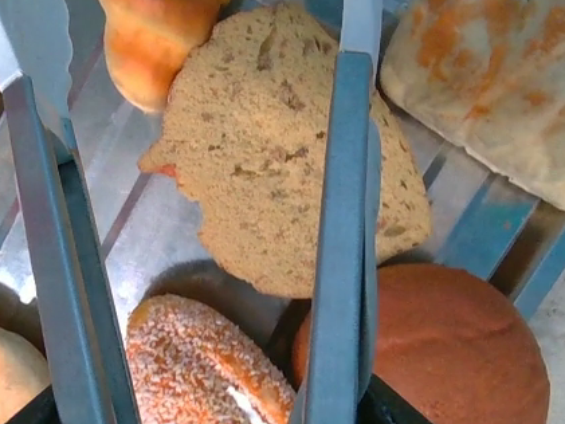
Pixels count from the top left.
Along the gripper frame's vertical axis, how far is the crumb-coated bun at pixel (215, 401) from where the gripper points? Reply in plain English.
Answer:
Go 7.4 cm down.
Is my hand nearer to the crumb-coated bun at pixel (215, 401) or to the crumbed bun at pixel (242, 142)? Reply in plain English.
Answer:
Nearer: the crumb-coated bun
